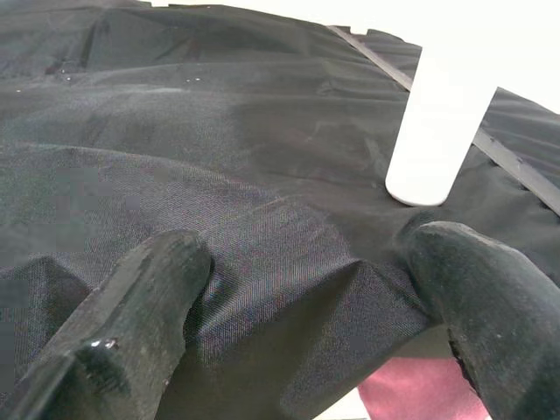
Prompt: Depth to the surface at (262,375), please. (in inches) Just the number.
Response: 3.7

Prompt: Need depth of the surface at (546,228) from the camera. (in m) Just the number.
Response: 0.140

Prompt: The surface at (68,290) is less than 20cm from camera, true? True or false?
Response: True.

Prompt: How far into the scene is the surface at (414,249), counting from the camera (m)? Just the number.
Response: 0.096

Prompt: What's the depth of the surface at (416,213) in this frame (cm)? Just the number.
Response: 14.0

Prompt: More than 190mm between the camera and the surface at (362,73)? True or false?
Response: True.

